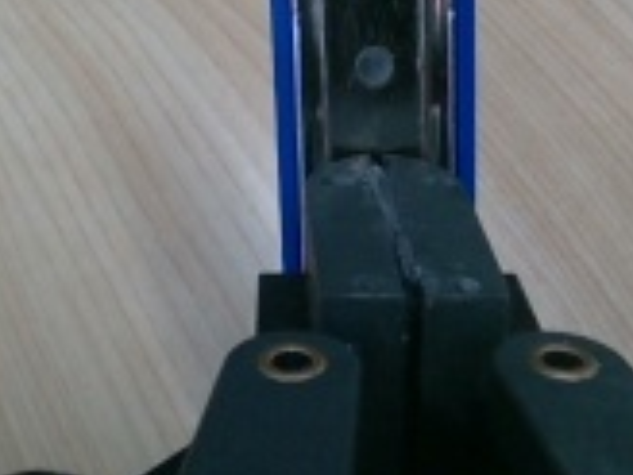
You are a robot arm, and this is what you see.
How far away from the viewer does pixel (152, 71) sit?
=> I'd estimate 22.3 cm.
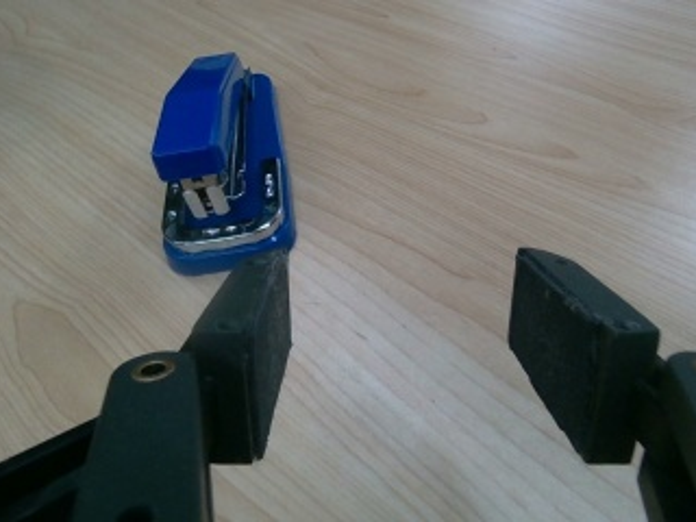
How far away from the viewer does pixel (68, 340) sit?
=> I'd estimate 19.7 cm.
